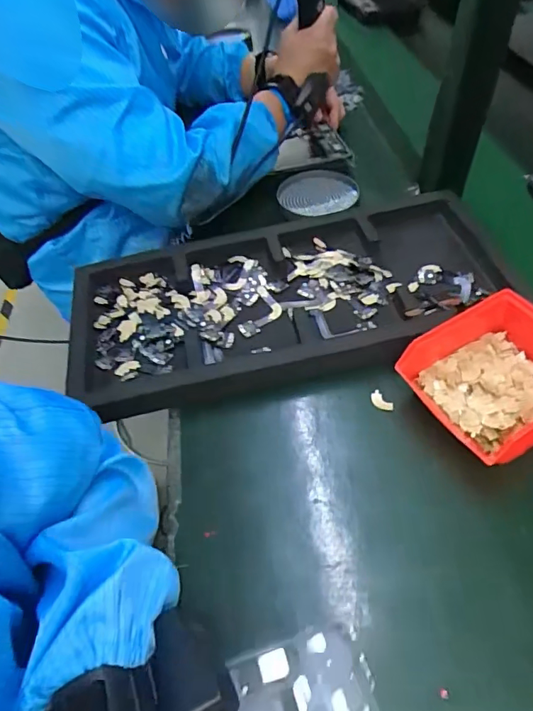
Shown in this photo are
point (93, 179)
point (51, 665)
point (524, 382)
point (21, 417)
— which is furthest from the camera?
point (93, 179)

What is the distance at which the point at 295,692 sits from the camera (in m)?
0.30

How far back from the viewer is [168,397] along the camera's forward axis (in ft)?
1.54

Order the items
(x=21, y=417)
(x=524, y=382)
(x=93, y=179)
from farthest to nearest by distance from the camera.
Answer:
(x=93, y=179), (x=524, y=382), (x=21, y=417)

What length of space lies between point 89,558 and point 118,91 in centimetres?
49.6

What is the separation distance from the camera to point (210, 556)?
15.20 inches

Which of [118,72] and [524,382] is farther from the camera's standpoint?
[118,72]

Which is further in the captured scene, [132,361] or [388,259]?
[388,259]

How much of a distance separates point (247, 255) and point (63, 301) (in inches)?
15.09

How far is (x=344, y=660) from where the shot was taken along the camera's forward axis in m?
0.31

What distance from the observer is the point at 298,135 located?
0.79 m

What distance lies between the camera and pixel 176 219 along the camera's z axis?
61.8 centimetres

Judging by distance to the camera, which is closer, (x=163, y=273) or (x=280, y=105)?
(x=163, y=273)

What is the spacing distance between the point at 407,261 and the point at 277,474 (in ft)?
1.09

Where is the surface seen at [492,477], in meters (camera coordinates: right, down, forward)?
(0.193, 0.104, 0.406)

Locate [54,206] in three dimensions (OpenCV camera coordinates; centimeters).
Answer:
(-29.5, -20.8, 66.9)

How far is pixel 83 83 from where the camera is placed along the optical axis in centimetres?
51.2

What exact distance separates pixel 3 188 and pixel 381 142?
0.66 metres

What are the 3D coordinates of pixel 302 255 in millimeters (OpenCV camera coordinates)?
(45, -125, 594)

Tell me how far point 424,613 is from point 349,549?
0.221 feet

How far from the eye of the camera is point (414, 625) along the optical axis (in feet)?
1.12

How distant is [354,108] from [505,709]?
903 millimetres

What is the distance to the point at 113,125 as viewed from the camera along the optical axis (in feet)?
1.79
